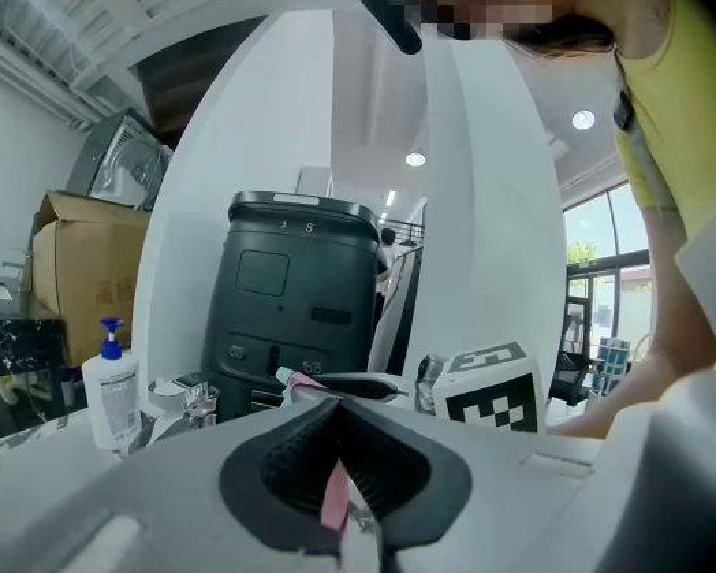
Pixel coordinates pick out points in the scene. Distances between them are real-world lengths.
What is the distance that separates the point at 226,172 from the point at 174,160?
0.238 m

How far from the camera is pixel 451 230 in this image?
1.158 ft

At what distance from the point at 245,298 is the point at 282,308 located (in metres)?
0.120

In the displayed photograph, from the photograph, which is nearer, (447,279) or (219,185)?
(447,279)

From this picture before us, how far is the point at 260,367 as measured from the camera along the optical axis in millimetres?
538

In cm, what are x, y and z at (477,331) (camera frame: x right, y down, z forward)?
(17.3, 6.2, 27.6)

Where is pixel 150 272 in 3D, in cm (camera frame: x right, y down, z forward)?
(-63.8, -5.4, 46.0)

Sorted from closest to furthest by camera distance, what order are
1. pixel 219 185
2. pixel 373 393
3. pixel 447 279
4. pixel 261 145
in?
pixel 373 393
pixel 447 279
pixel 219 185
pixel 261 145

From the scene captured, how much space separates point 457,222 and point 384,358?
73.3 centimetres

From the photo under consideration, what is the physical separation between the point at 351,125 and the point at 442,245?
581.3 cm

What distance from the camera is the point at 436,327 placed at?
345mm

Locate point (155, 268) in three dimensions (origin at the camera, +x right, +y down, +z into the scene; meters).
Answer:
(-0.618, -0.066, 0.461)

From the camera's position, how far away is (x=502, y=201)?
0.970 ft

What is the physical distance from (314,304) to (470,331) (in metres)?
0.413

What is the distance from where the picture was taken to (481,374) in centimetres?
10.3

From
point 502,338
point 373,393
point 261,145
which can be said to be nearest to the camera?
point 373,393

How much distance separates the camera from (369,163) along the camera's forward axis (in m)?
5.682

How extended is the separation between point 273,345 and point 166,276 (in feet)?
1.421

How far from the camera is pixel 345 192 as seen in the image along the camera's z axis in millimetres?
6194

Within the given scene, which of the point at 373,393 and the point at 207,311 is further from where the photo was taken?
the point at 207,311

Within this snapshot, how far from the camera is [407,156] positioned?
5253 millimetres

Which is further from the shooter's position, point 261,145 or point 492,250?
point 261,145

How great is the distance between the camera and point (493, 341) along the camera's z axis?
27.7 centimetres
